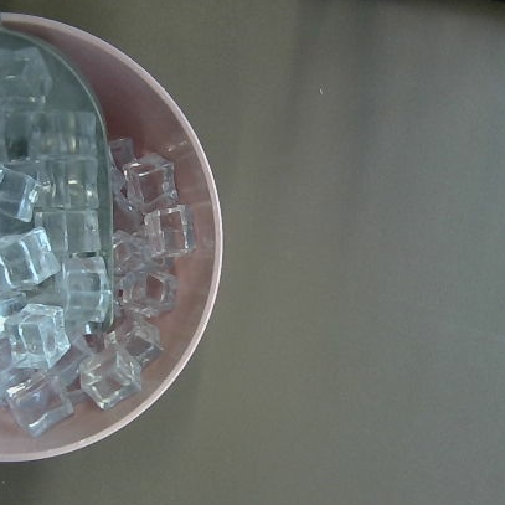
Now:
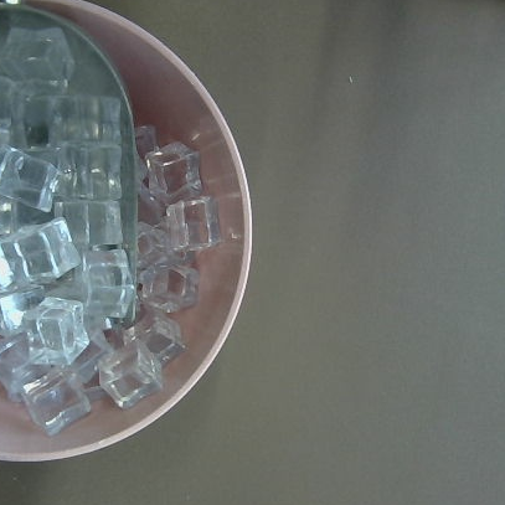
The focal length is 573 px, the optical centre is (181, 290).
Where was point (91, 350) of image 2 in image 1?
[73, 354]
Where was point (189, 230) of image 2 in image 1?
[165, 237]
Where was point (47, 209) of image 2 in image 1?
[27, 219]
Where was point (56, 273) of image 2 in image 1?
[36, 280]
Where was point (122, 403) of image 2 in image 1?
[103, 405]
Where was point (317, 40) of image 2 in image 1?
[287, 53]
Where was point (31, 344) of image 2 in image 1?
[14, 349]
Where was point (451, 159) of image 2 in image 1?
[418, 165]
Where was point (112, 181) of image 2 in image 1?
[89, 192]
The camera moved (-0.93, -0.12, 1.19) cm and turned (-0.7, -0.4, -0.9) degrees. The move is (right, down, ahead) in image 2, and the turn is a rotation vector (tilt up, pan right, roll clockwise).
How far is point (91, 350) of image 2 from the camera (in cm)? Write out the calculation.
In image 1: (73, 354)
Lens distortion: small
Corrected for the turn = (73, 354) rotated by (0.7, 0.4, 0.9) degrees = (76, 345)
Disparity in x = 76 - 91 = -15 px
Pixels from centre = 76 - 181 = -105 px
Depth = (focal length * move right - pixels from centre * move ahead) / disparity = (573 * (-0.93) - (-105) * 1.19) / (-15) = (-532.89 - (-124.95)) / (-15) = -407.94 / (-15) = 27.2 cm
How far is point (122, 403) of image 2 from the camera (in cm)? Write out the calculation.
In image 1: (103, 405)
Lens distortion: small
Corrected for the turn = (103, 405) rotated by (0.7, 0.4, 0.9) degrees = (106, 396)
Disparity in x = 106 - 122 = -16 px
Pixels from centre = 106 - 181 = -75 px
Depth = (focal length * move right - pixels from centre * move ahead) / disparity = (573 * (-0.93) - (-75) * 1.19) / (-16) = (-532.89 - (-89.25)) / (-16) = -443.64 / (-16) = 27.7 cm
